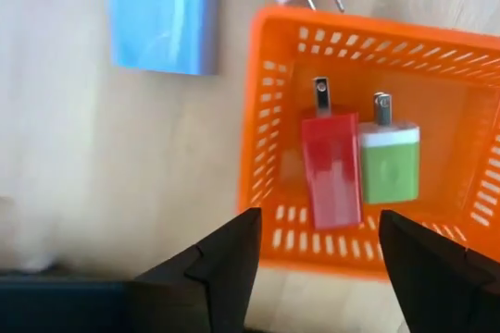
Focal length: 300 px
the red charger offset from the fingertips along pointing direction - 0.04 m
